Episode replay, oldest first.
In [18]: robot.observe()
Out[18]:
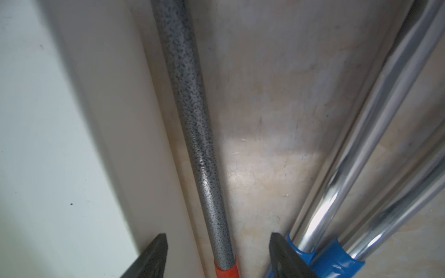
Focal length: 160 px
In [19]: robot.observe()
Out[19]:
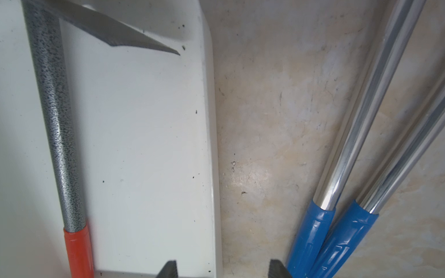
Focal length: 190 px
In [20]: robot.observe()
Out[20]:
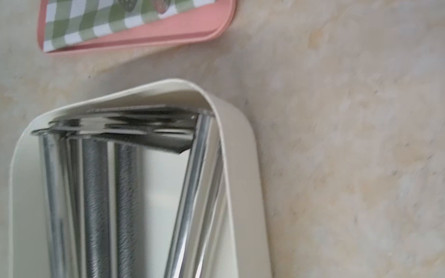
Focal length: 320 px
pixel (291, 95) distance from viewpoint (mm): 291
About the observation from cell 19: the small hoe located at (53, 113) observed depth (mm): 177
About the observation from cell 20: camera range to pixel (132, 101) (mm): 316
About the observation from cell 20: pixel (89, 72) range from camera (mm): 451
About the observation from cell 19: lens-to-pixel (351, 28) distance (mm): 165
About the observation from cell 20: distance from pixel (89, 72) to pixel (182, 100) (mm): 211
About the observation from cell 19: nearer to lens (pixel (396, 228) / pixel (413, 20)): pixel (413, 20)
